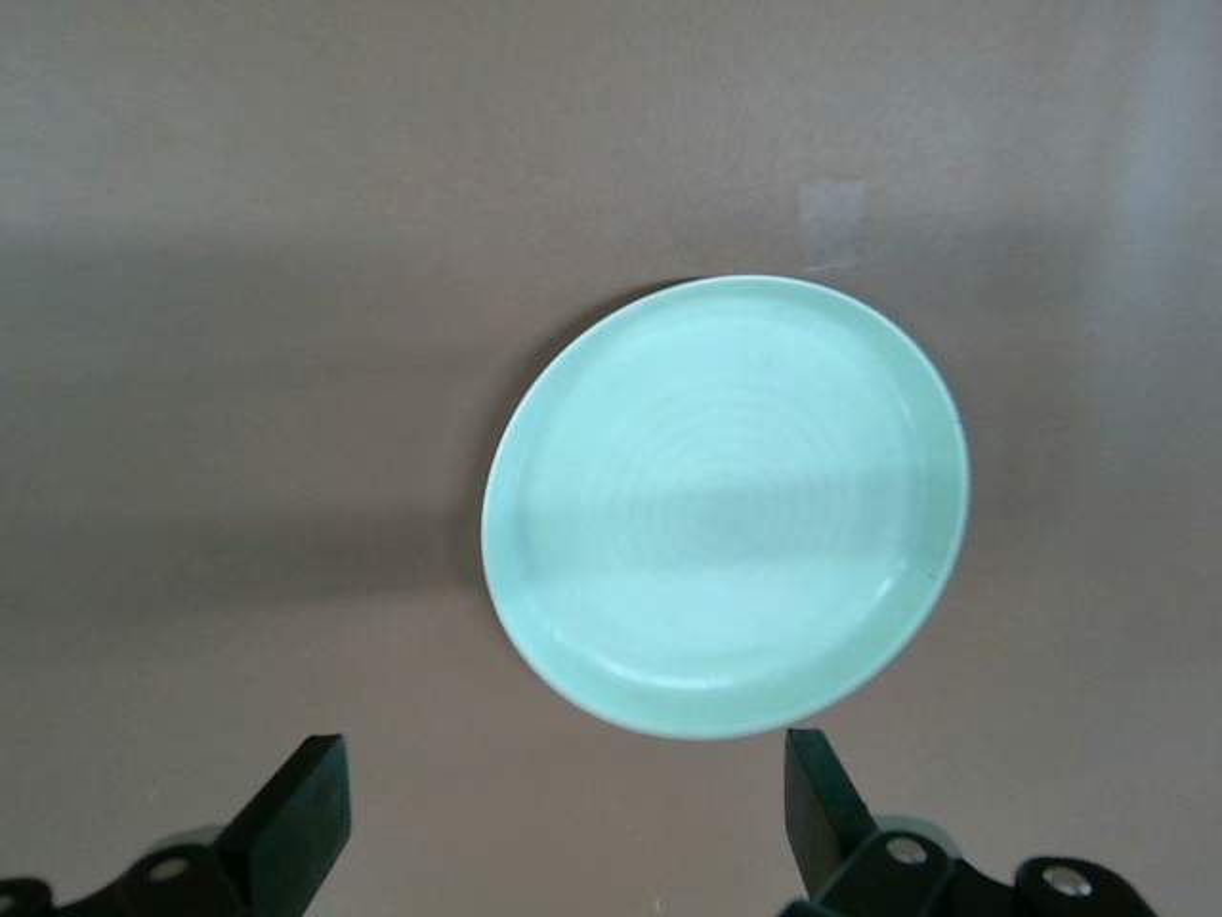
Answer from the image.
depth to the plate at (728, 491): 0.288m
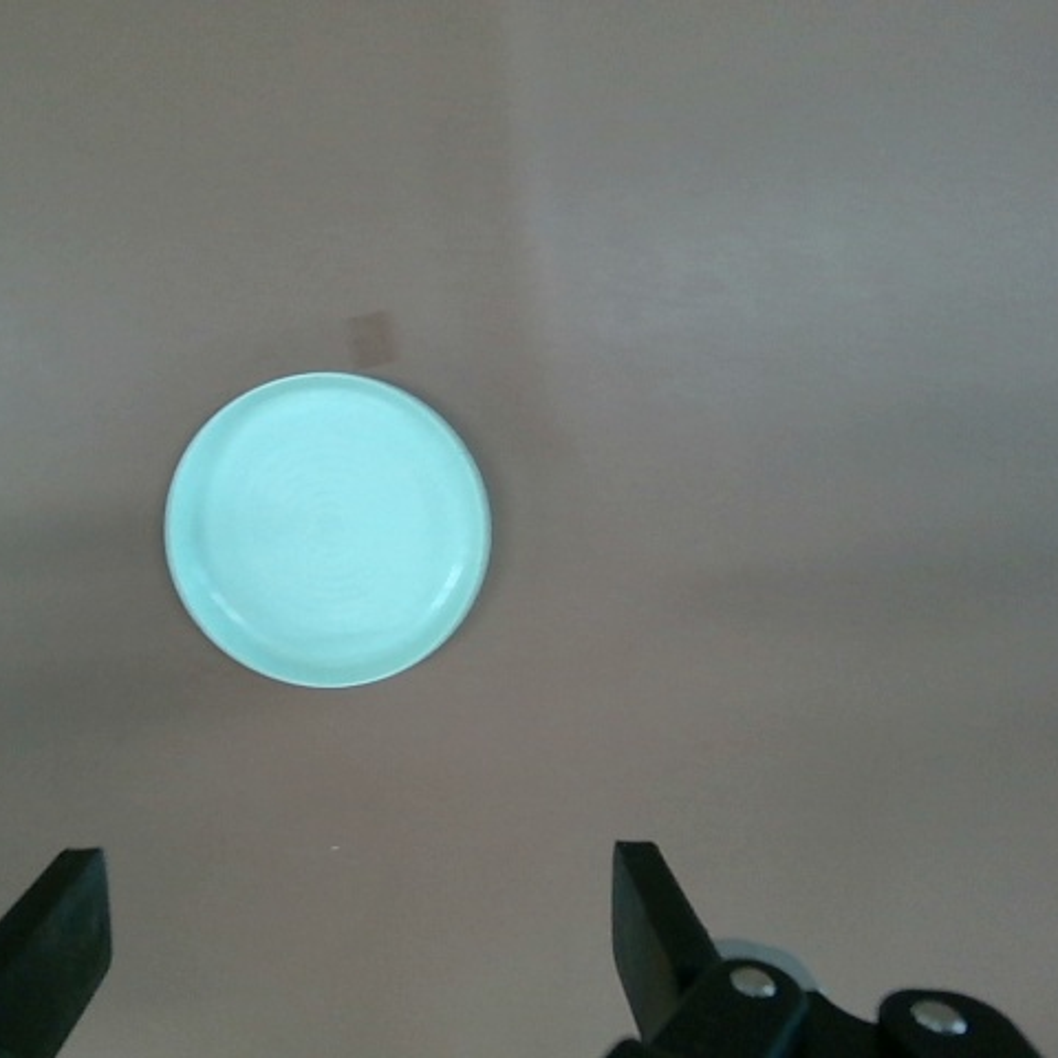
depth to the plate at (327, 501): 0.508m
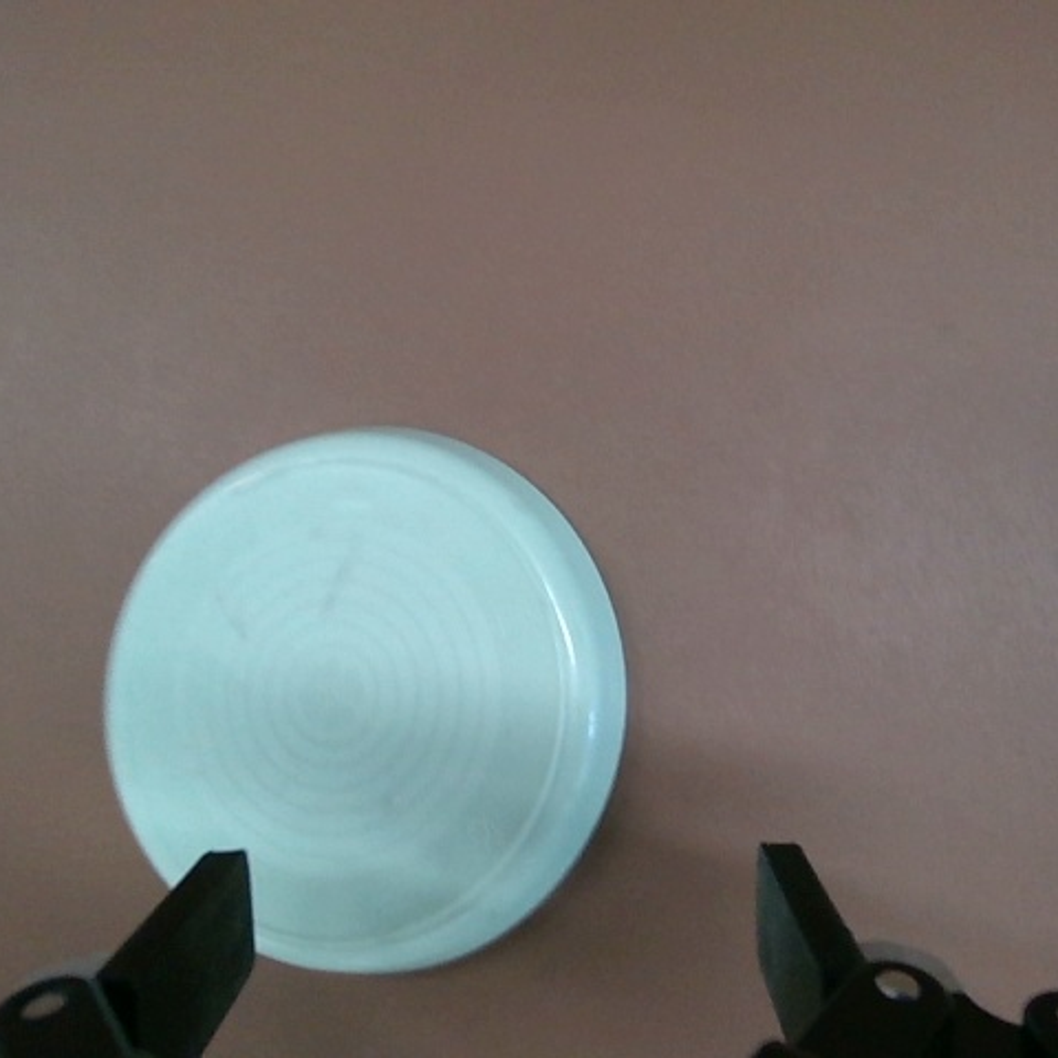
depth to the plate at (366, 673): 0.271m
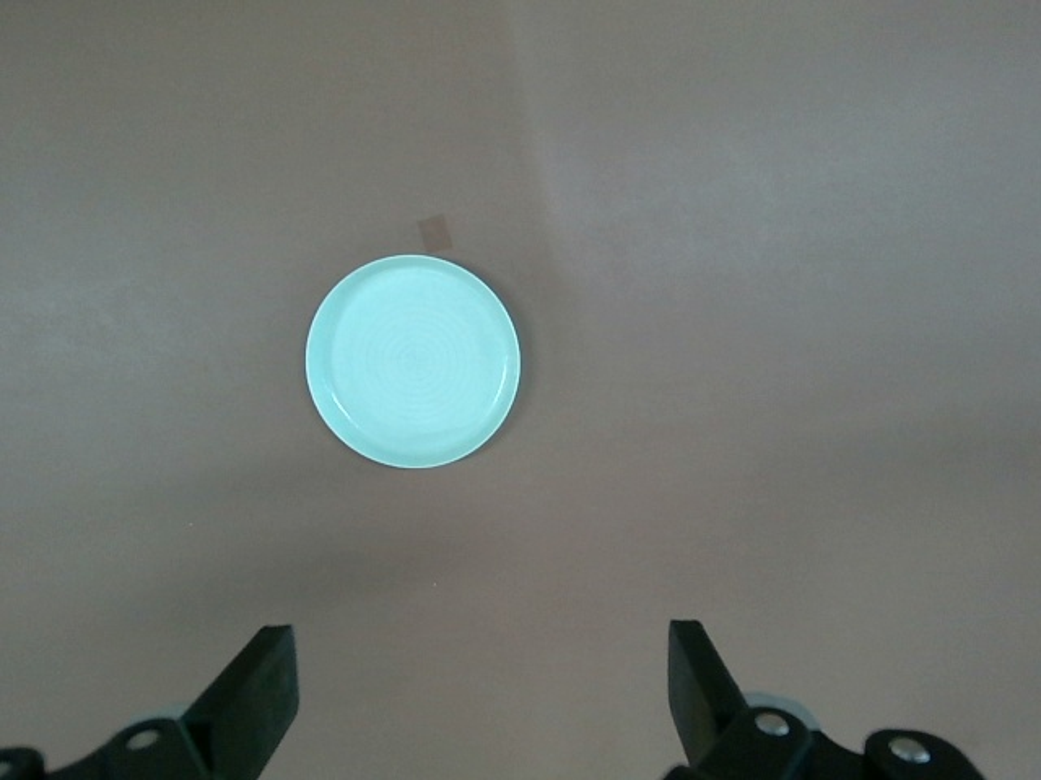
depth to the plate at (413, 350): 0.560m
